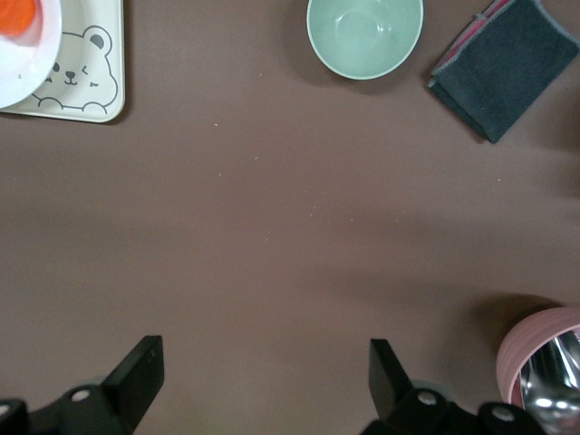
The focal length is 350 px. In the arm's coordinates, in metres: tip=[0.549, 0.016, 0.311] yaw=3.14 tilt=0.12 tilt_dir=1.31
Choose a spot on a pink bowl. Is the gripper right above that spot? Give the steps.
Pink bowl: at (542, 326)
Going straight down, the gripper lands at: (289, 208)
Gap right in the picture: about 0.311 m
Gap up in the picture: about -0.135 m
Picture right, in the arm's axes = (cos(yaw), sin(yaw)) = (cos(3.14), sin(3.14)) = (-1.000, 0.002)
Picture up, in the arm's axes = (-sin(yaw), cos(yaw)) = (-0.002, -1.000)
Move = gap right * picture right + gap up * picture up = 0.311 * (-1.000, 0.002) + (-0.135) * (-0.002, -1.000) = (-0.311, 0.136) m
Target = tip + move = (0.549, 0.016) + (-0.311, 0.136) = (0.238, 0.152) m
Length of the move = sqrt((-0.311)^2 + 0.136^2) = 0.339 m
Lined up (within 0.02 m)? 0.339 >= 0.02, so no
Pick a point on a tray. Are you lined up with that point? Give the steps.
Tray: at (83, 88)
Going straight down, the gripper lands at: (289, 208)
Gap right in the picture: about -0.257 m
Gap up in the picture: about 0.157 m
Picture right, in the arm's axes = (cos(yaw), sin(yaw)) = (cos(3.14), sin(3.14)) = (-1.000, 0.002)
Picture up, in the arm's axes = (-sin(yaw), cos(yaw)) = (-0.002, -1.000)
Move = gap right * picture right + gap up * picture up = -0.257 * (-1.000, 0.002) + 0.157 * (-0.002, -1.000) = (0.257, -0.158) m
Target = tip + move = (0.549, 0.016) + (0.257, -0.158) = (0.806, -0.142) m
Length of the move = sqrt(0.257^2 + (-0.158)^2) = 0.302 m
Lined up (within 0.02 m)? 0.302 >= 0.02, so no
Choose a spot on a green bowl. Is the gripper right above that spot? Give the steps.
Green bowl: at (361, 38)
Going straight down, the gripper lands at: (289, 208)
Gap right in the picture: about 0.088 m
Gap up in the picture: about 0.207 m
Picture right, in the arm's axes = (cos(yaw), sin(yaw)) = (cos(3.14), sin(3.14)) = (-1.000, 0.002)
Picture up, in the arm's axes = (-sin(yaw), cos(yaw)) = (-0.002, -1.000)
Move = gap right * picture right + gap up * picture up = 0.088 * (-1.000, 0.002) + 0.207 * (-0.002, -1.000) = (-0.088, -0.207) m
Target = tip + move = (0.549, 0.016) + (-0.088, -0.207) = (0.461, -0.191) m
Length of the move = sqrt((-0.088)^2 + (-0.207)^2) = 0.225 m
Lined up (within 0.02 m)? 0.225 >= 0.02, so no
